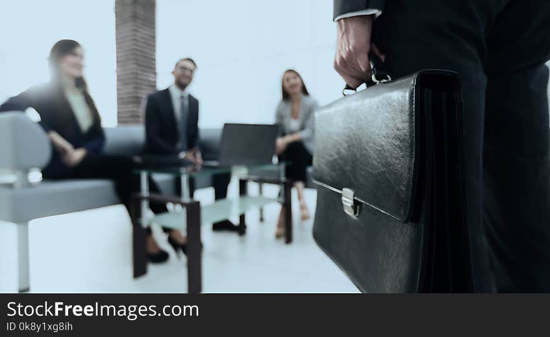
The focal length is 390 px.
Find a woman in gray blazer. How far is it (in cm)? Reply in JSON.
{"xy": [295, 136], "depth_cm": 251.2}
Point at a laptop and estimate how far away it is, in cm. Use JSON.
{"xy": [245, 145], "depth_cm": 194.8}
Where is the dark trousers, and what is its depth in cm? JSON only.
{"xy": [112, 173], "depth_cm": 192.4}
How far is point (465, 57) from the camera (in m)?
0.792
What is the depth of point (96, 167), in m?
1.935
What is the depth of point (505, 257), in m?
0.915
